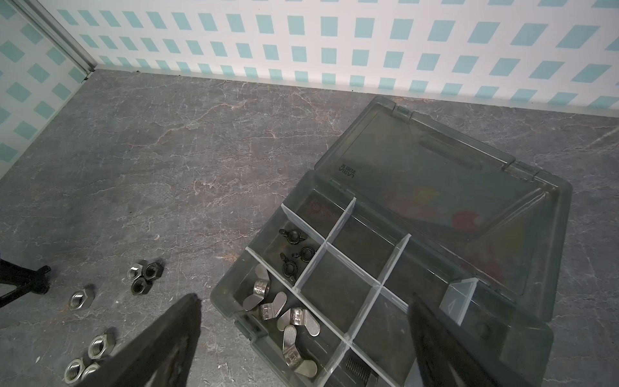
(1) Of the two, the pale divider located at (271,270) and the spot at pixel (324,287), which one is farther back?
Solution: The spot at pixel (324,287) is more distant.
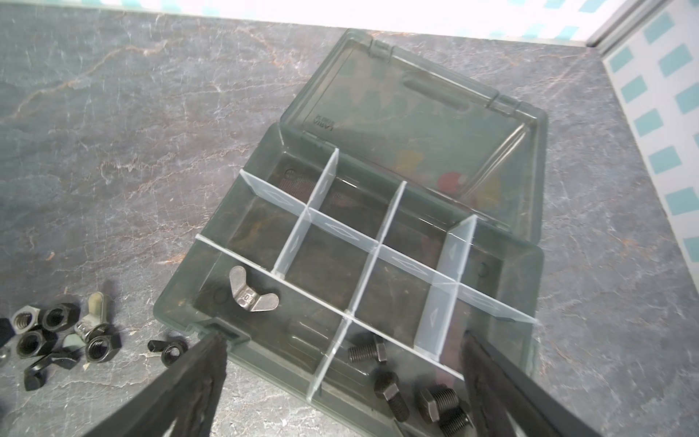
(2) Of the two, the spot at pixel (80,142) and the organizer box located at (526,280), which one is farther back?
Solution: The spot at pixel (80,142) is more distant.
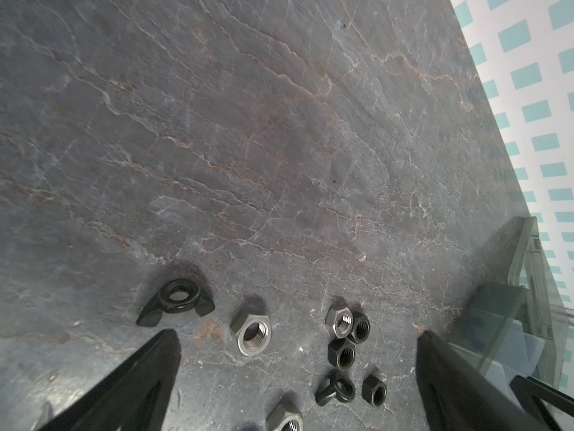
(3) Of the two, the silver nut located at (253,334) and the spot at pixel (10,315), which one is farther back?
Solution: The silver nut located at (253,334) is more distant.
